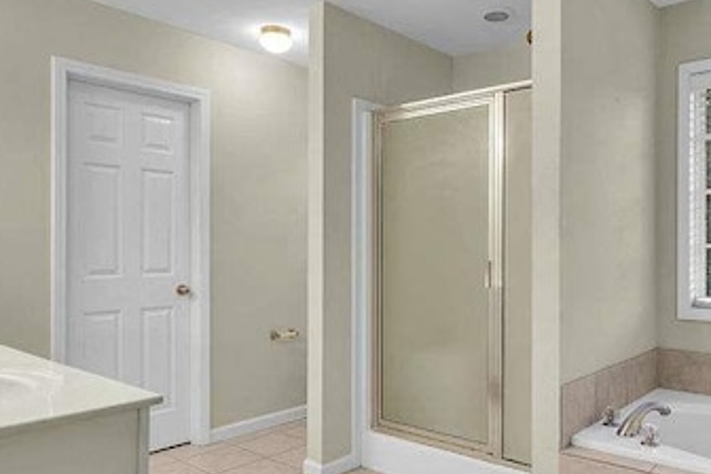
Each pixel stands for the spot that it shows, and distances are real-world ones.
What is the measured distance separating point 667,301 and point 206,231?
2556 millimetres

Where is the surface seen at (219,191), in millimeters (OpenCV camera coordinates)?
(-786, -267, 3644)

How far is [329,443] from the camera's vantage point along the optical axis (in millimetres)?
3031

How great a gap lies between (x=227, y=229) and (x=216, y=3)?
4.16 ft

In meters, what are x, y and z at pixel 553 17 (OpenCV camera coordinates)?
(0.74, -0.81, 2.13)

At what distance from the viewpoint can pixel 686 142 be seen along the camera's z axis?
2713 mm

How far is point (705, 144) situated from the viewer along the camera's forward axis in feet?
8.92

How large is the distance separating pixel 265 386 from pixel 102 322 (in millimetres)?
1060

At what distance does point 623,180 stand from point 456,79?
1620 mm

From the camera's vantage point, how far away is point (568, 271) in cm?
214

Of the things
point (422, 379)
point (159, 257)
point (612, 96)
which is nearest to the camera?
point (612, 96)

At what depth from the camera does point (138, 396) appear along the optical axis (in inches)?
50.6

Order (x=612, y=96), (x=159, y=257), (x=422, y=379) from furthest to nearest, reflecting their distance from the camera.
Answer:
(x=159, y=257), (x=422, y=379), (x=612, y=96)

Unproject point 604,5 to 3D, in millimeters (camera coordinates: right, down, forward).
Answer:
(1038, -962, 2369)

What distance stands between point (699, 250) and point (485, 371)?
121 cm

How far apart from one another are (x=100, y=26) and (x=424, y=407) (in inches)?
99.9

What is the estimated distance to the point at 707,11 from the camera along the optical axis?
2.67 meters

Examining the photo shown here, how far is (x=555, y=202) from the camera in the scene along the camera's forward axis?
2110 mm

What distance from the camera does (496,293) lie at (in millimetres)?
2665

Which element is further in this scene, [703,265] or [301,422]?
[301,422]

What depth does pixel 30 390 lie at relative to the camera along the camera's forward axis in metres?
1.39

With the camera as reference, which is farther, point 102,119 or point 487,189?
point 102,119
